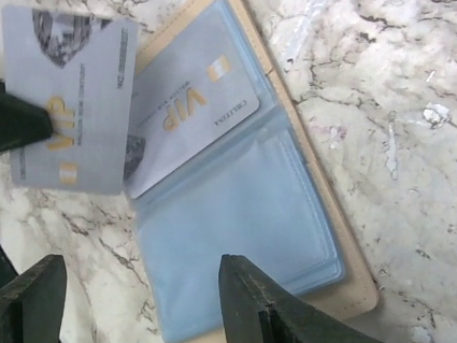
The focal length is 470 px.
With the camera looking straight north, which compass direction, west or east, leads from the grey VIP credit card near column 71, row 52 toward the white VIP card near column 194, row 95? Return JSON.
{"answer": "east"}

Which way does the grey VIP credit card near column 71, row 52 travel if it's shoved outward, away from the photo's middle, left or right? Return JSON.
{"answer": "left"}

